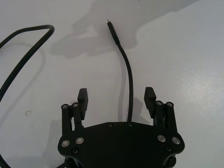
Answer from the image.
If you measured from the camera, would the spot at (190, 98) or the spot at (152, 110) be closer?
spot at (152, 110)
Judging from the image, how far is the spot at (86, 130) from the spot at (120, 72)? Report lengths in millimetres. No need to be exact.
135
What depth does the camera see the spot at (120, 72) at? Report lengths in millimetres. No need to be exact.
227
How far does the spot at (86, 130) lie from the point of view of this shot? Report lengths in millimetres. No need to be exact.
110
Tell me the distance from the viewpoint to the spot at (81, 44). Report lengths in millimetres. No need to be exact.
242
Would you say the spot at (105, 67) sits under 500mm away from the camera? Answer yes or no.
yes
What's the depth of the spot at (17, 108) in this frame? Report lengths in millimetres. No need to be exact.
214
